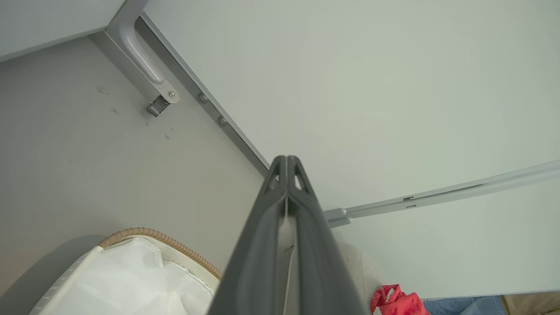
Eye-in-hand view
- I'm trying to tell which is farther from the camera, pixel column 434, row 229 or pixel column 255, row 95.
- Pixel column 434, row 229
- Please report the distance between the lens and pixel column 422, row 265. (Unit: cm)
- 107.5 cm
- Hey, which is nearer the camera, pixel column 435, row 214 or pixel column 382, row 268?
- Pixel column 435, row 214
- Can you tell how much farther the camera is from pixel column 415, row 243 than from pixel column 268, row 83 in cm?
- 36.4 cm
- Next, the distance between pixel column 268, row 83 and pixel column 415, row 243. (Unit: cm)
- 96.7 cm
